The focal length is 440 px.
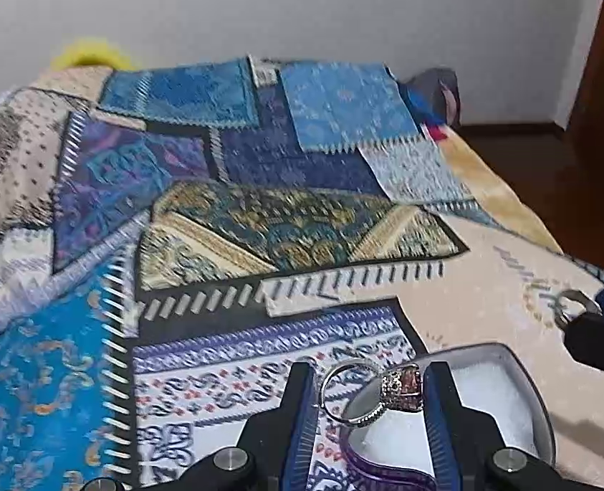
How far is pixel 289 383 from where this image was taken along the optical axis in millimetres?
107

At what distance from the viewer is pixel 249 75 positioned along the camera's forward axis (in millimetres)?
726

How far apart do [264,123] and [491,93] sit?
147.6 cm

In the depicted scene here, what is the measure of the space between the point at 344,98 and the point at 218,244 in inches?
17.98

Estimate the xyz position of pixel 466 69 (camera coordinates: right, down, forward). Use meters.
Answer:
(0.651, -0.732, 1.619)

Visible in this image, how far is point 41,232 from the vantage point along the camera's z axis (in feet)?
1.33

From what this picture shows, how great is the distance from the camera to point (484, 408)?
192 millimetres

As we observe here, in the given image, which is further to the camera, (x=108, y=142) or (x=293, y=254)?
(x=108, y=142)

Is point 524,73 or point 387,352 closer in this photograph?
point 387,352

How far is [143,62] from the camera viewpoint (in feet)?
4.00

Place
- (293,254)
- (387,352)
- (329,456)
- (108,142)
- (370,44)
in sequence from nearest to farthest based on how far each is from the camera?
1. (329,456)
2. (387,352)
3. (293,254)
4. (108,142)
5. (370,44)

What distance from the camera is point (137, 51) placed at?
119.2 cm

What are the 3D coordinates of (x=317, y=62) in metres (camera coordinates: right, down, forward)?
(0.019, -0.320, 0.726)

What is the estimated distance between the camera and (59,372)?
22.1 cm

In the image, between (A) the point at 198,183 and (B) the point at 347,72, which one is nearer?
(A) the point at 198,183

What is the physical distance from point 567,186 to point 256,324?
1.82m

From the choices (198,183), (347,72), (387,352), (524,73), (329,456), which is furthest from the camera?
(524,73)

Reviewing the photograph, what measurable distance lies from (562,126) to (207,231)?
2205 millimetres

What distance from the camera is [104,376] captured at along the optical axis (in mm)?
227

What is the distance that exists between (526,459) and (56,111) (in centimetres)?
59.1

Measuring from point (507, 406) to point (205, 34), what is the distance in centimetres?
133.8

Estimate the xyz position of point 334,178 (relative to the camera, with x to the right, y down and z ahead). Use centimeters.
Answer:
(4.2, -8.9, 57.7)

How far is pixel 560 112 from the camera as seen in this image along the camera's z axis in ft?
6.21
